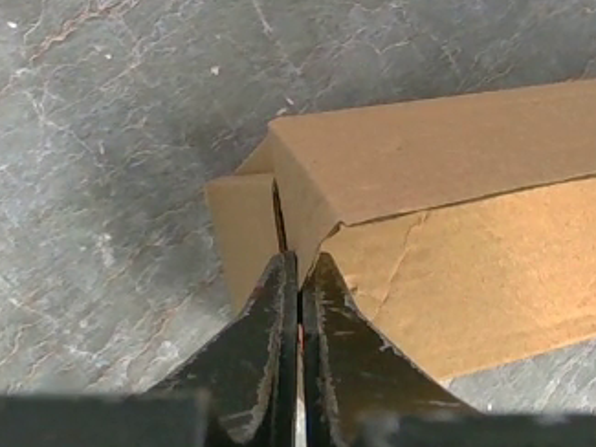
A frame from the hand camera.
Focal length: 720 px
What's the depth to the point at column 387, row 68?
~0.253 m
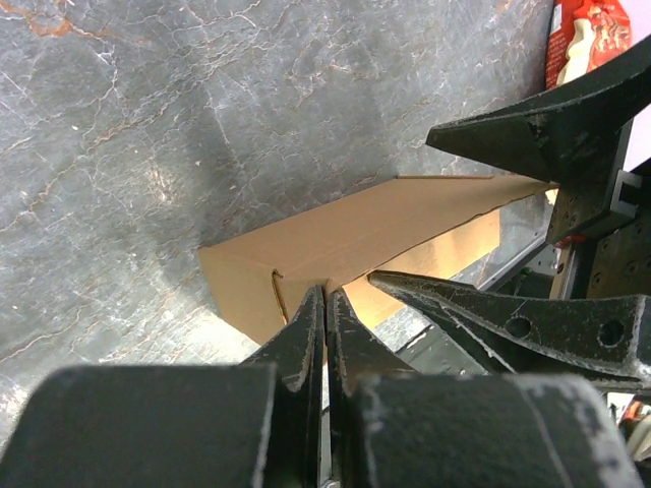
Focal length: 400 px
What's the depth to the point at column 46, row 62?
~0.185 m
